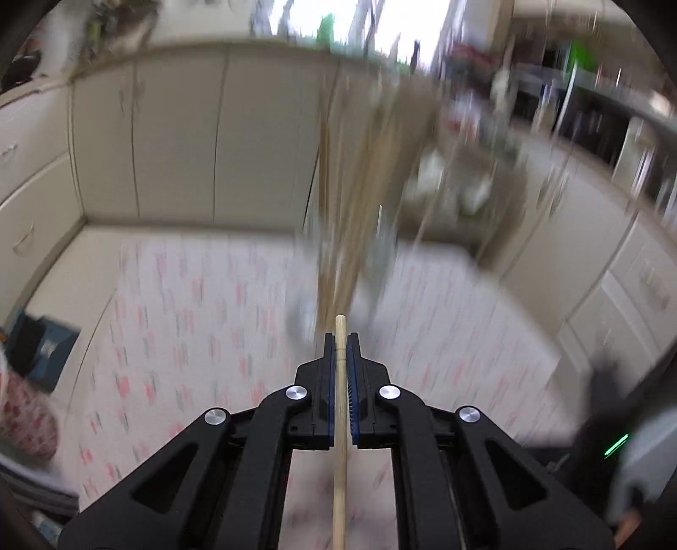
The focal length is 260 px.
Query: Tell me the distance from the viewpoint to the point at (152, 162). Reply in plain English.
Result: The depth is 746mm.
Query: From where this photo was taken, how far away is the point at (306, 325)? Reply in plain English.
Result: Somewhere near 250mm.
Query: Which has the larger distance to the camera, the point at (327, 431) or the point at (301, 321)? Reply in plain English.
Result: the point at (301, 321)
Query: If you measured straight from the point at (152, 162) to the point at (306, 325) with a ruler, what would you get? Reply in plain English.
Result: Straight line: 967mm.
